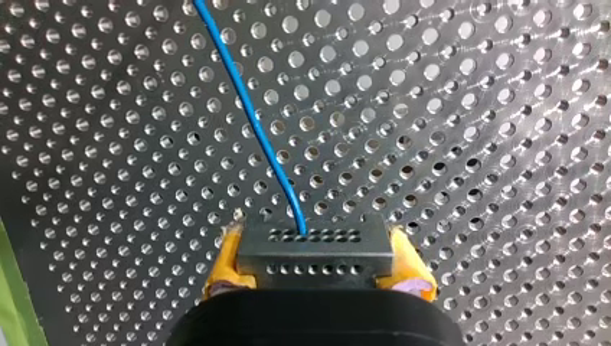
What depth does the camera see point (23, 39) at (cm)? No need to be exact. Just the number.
29

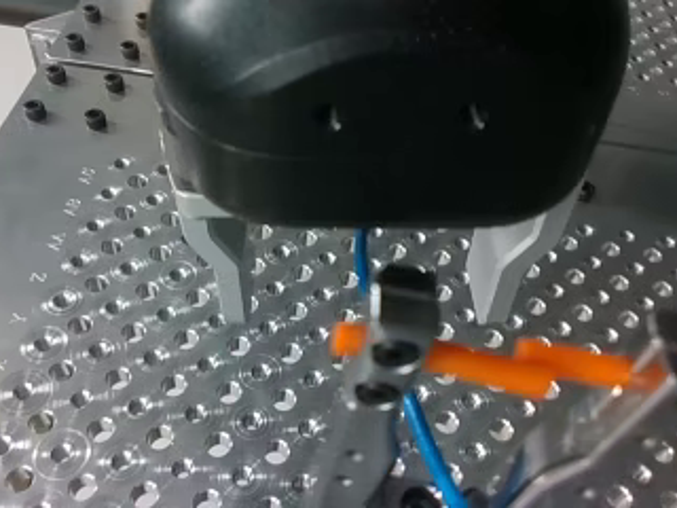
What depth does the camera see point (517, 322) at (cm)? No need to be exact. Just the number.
27

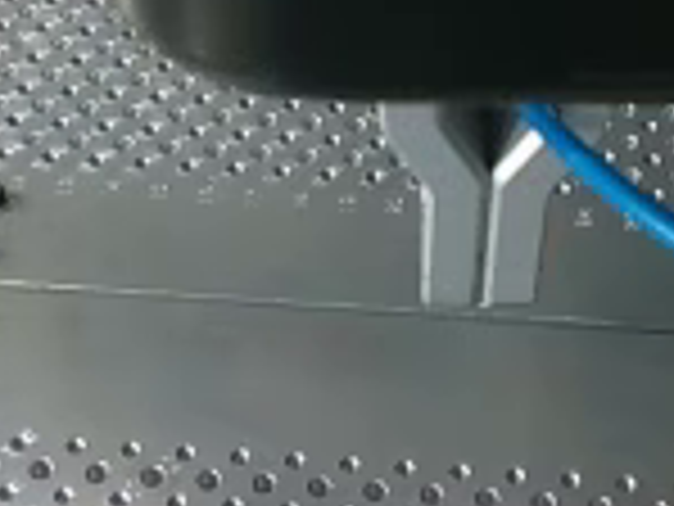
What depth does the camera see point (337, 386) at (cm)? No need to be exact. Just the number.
52

